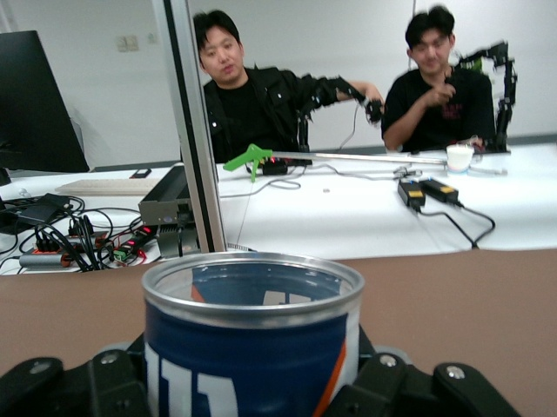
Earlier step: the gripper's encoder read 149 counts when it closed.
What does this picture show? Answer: An open blue can sits close to the camera between dark gripper parts, with two people at a white table in the background.
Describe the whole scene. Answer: An open blue can with white lettering stands in the foreground between black gripper parts, in front of a brown surface. Behind it, two people in dark clothes sit at a white table with robotic arms, cables, power adapters and a white cup. A dark monitor and a tangle of wires are on the left.
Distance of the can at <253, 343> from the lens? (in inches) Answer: Approximately 3.5 inches.
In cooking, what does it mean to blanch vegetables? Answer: It means to boil them briefly and then cool them quickly, often in ice water.
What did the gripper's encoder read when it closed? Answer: It read 149 counts.
